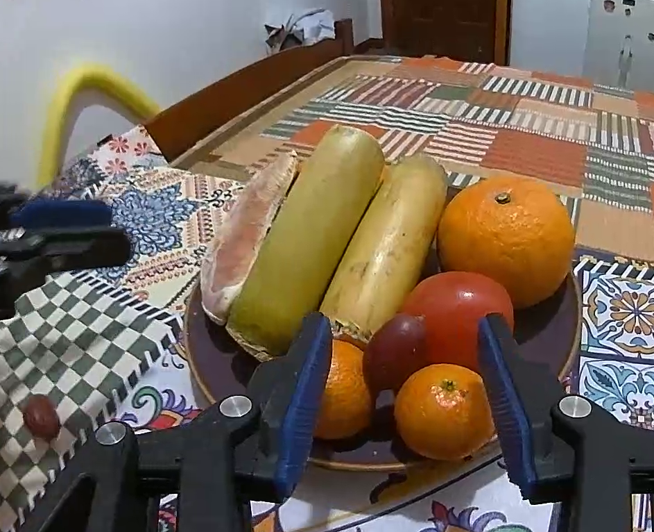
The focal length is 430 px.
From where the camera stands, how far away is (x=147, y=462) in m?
0.069

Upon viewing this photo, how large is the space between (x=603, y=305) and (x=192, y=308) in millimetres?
219

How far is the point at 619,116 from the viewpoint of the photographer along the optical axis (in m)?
0.777

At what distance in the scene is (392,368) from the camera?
0.142 metres

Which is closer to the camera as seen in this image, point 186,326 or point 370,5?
point 186,326

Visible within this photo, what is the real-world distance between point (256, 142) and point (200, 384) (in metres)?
0.759

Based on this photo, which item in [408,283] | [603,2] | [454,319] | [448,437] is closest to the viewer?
[448,437]

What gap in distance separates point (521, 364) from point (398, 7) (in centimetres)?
289.7

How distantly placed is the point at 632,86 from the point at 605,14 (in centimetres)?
29.6

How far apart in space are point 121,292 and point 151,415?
0.110 m

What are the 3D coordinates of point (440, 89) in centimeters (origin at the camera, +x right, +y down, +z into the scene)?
(27.5, -43.8, 97.5)

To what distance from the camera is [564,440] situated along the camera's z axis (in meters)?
0.070

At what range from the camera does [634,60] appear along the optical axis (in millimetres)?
1134

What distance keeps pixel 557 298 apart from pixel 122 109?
1493 millimetres

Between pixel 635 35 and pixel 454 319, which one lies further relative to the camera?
pixel 635 35

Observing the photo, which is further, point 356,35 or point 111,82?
point 356,35

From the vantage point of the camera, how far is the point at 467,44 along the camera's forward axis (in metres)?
2.315

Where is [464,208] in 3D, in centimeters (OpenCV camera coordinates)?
(6.1, -2.6, 18.4)

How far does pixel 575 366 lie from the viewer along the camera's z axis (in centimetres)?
17.7

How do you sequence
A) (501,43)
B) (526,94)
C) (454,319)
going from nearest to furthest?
(454,319), (526,94), (501,43)

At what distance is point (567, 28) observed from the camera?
1.493 m

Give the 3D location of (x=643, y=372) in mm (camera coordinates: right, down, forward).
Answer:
(149, 57, 162)

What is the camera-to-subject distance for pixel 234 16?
159.8 centimetres
